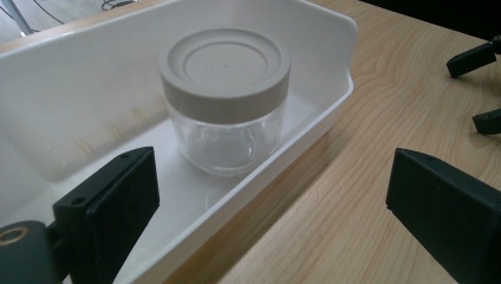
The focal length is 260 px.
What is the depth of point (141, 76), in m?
0.213
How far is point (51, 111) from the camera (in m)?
0.176
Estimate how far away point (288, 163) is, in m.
0.194
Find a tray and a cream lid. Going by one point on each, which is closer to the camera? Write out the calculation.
Tray: pixel (84, 111), depth ≈ 19.3 cm
Cream lid: pixel (225, 65), depth ≈ 15.8 cm
Comparison: 15.8 < 19.3
Closer: cream lid
